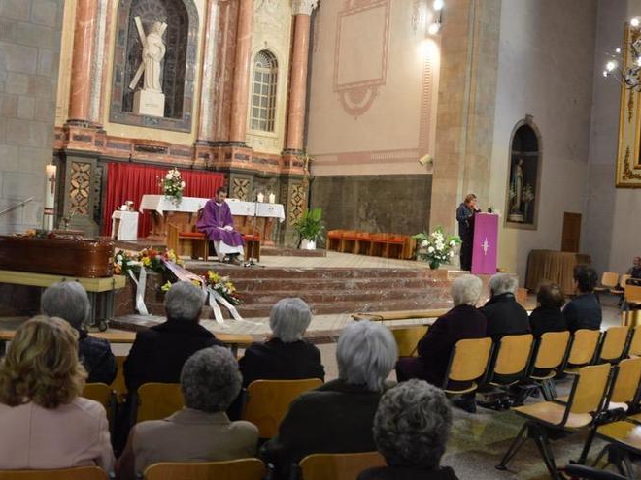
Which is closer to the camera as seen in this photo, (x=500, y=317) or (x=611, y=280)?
(x=500, y=317)

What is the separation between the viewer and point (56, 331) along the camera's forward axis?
2.40m

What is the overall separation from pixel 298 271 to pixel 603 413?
6504 mm

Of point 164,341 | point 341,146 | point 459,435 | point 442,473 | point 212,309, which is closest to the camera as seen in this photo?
point 442,473

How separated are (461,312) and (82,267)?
4272 millimetres

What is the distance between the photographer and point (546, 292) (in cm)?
610

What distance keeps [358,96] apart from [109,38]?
5.79 meters

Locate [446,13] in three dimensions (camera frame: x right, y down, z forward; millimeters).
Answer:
(2607, -4716, 14839)

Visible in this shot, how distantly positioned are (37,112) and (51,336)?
712 cm

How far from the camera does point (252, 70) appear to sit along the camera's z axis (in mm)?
17147

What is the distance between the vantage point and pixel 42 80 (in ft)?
28.6

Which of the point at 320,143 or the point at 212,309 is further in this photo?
the point at 320,143

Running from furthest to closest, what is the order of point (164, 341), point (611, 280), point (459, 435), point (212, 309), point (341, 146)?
1. point (341, 146)
2. point (611, 280)
3. point (212, 309)
4. point (459, 435)
5. point (164, 341)

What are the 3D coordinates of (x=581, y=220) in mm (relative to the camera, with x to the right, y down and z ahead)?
(6251, -466, 17250)

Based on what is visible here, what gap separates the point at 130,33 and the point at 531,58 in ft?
29.3

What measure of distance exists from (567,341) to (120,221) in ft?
31.5

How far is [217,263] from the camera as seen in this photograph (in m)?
11.0

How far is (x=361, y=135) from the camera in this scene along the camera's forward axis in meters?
16.7

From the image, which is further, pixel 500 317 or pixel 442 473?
pixel 500 317

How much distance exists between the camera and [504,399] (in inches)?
239

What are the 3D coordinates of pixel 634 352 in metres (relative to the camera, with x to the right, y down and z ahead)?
(2.78, 1.00, 6.38)

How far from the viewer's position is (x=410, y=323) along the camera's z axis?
10.6m

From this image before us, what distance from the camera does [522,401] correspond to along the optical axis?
5.78m
